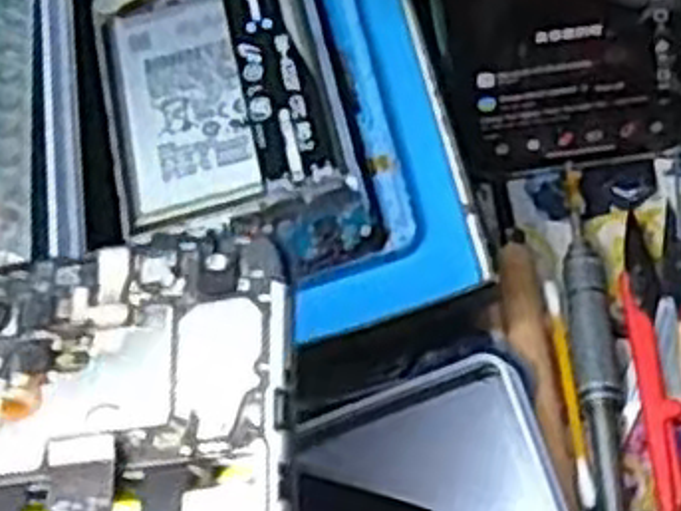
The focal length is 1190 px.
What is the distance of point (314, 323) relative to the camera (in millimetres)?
328

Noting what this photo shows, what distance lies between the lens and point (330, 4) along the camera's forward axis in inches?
15.07

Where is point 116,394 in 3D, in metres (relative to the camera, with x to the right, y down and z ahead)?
(-0.043, 0.027, 0.257)

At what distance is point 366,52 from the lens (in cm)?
37.7

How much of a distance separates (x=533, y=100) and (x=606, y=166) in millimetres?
36

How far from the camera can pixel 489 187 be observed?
38.3cm

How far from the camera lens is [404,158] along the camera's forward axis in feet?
1.18

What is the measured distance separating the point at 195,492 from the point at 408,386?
0.11 metres

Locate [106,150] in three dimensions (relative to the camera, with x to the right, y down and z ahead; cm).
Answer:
(-6.6, -3.2, 36.9)

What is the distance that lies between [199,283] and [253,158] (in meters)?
0.11

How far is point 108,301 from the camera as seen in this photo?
263 millimetres

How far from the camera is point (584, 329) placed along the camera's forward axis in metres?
0.35

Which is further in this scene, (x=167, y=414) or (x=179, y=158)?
(x=179, y=158)

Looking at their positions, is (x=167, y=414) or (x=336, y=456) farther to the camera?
(x=336, y=456)

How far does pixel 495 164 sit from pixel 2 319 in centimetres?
16.7

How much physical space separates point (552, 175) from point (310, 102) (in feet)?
0.28

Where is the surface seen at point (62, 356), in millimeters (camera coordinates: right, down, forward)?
(-55, 20, 265)

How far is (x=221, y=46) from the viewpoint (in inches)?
14.83

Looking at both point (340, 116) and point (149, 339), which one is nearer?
point (149, 339)

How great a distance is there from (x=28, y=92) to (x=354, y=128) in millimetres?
89

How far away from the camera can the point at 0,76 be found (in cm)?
34.7
